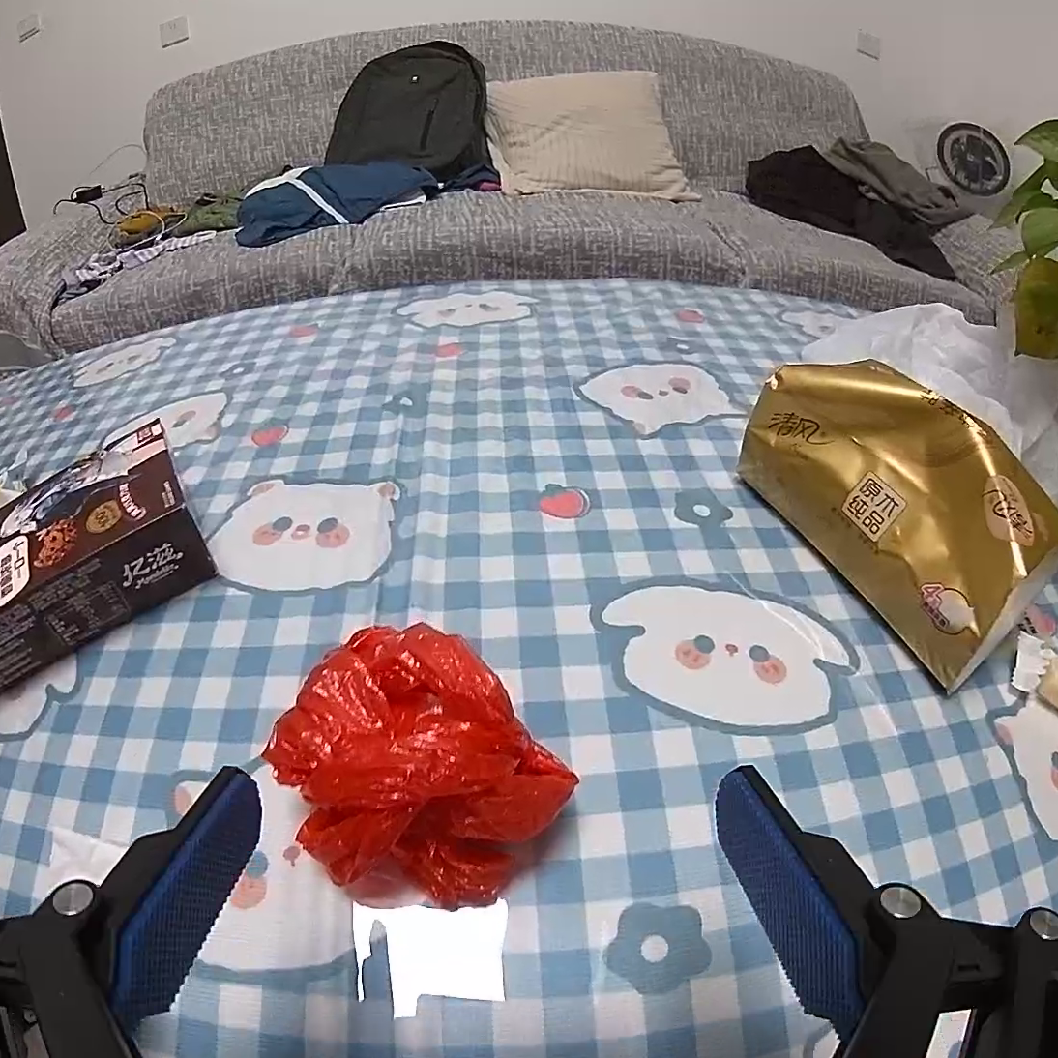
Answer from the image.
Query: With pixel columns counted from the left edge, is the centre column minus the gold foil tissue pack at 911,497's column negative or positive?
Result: Negative
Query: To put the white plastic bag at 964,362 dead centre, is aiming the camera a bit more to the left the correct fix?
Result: No
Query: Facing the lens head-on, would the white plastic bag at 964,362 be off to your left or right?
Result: Left
